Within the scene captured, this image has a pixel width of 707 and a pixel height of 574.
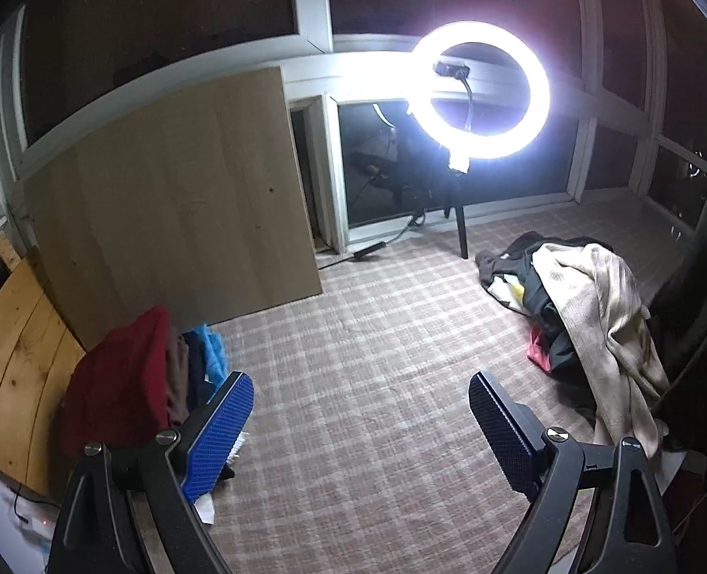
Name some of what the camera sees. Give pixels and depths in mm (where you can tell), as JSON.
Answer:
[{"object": "checked floor covering", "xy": [365, 350], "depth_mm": 438}, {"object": "large wooden panel", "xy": [173, 205], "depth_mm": 394}, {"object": "beige garment", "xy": [605, 312], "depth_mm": 319}, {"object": "lit ring light", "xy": [480, 91]}]

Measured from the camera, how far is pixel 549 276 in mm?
397

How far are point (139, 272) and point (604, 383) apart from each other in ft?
2.434

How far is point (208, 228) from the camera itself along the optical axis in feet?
1.408

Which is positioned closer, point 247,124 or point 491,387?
point 491,387

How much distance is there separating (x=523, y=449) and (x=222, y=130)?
48.4cm

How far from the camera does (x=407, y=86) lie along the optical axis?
43.5cm

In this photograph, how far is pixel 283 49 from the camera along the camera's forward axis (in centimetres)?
35.5

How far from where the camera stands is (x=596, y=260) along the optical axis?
35.4 cm

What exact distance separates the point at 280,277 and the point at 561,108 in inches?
34.76

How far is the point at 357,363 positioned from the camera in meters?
0.421

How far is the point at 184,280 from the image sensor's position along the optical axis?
1.480ft

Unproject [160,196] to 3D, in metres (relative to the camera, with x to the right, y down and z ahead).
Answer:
(-0.306, -0.144, 0.380)

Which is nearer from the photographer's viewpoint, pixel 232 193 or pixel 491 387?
pixel 491 387

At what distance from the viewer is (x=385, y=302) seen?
511 millimetres

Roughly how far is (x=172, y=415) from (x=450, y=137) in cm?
59.8

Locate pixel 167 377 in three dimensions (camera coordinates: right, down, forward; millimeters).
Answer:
(-225, 108, 294)

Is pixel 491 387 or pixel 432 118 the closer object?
pixel 491 387
